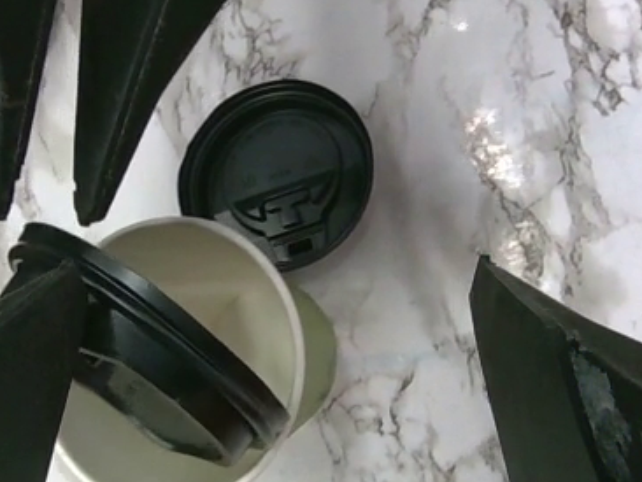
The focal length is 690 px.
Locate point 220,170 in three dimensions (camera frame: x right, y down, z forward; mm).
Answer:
(-49, -34, 330)

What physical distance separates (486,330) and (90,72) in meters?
0.114

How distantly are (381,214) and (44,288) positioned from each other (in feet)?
0.654

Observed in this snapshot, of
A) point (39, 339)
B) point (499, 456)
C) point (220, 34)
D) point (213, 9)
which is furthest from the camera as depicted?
point (220, 34)

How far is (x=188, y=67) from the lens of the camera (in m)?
0.349

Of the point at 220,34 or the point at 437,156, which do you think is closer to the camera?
the point at 437,156

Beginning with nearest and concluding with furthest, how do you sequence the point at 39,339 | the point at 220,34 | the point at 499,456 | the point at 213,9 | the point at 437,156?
1. the point at 39,339
2. the point at 213,9
3. the point at 499,456
4. the point at 437,156
5. the point at 220,34

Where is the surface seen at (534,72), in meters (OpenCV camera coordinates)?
(0.095, -0.075, 0.305)

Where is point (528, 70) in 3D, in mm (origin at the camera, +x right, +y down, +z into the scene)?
(93, -76, 305)

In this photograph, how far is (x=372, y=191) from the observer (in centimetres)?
31.5

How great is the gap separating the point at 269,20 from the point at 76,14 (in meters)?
0.116

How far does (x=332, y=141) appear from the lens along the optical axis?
0.317 m

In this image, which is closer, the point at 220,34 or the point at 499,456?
the point at 499,456

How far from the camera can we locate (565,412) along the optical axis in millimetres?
101

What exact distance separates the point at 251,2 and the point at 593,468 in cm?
30.4

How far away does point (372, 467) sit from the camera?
0.298m

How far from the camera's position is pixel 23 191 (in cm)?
36.3

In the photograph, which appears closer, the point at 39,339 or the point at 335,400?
the point at 39,339

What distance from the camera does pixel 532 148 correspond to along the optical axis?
11.82 inches

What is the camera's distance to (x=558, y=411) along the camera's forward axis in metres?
0.104

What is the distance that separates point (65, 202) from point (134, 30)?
0.748 ft

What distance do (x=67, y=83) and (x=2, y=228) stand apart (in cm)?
8.6

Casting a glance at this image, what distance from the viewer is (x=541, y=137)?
11.81 inches
